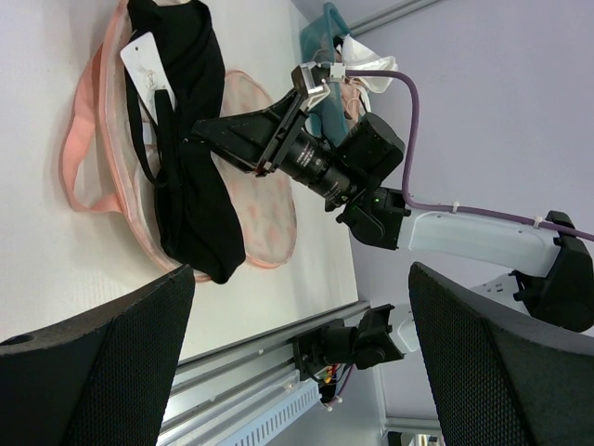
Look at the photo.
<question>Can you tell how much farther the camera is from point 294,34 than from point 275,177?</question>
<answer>7 in</answer>
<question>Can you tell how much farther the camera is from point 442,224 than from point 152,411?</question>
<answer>13 in</answer>
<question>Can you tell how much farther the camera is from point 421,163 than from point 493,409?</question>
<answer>32 in</answer>
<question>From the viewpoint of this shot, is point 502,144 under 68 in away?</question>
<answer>Yes</answer>
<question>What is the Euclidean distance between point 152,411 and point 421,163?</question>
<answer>35 in</answer>
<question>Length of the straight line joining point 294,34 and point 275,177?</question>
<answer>15 in</answer>
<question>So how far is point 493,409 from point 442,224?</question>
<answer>15 in</answer>
